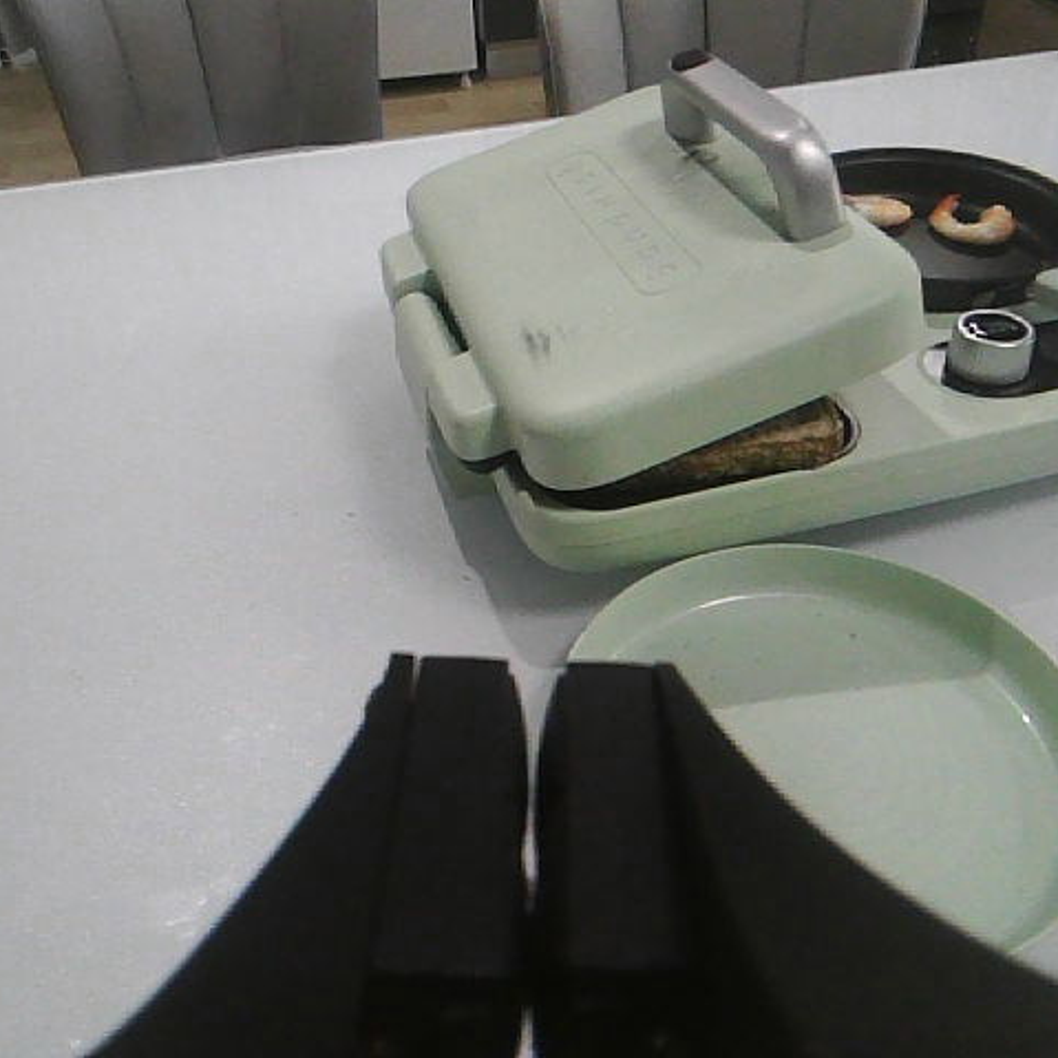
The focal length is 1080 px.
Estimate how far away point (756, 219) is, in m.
0.446
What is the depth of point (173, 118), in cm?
161.8
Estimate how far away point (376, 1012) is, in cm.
7.4
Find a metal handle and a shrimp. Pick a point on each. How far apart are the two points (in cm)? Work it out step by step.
Metal handle: at (705, 91), depth ≈ 46.7 cm
Shrimp: at (995, 224), depth ≈ 58.7 cm
Difference across the image ≈ 17.5 cm
Depth difference = 58.7 − 46.7 = 12.0 cm
Straight-line distance = √(difference across the image² + depth difference²) = √(17.5² + 12.0²) = 21.2 cm
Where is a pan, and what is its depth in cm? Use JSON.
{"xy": [966, 274], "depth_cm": 55.3}
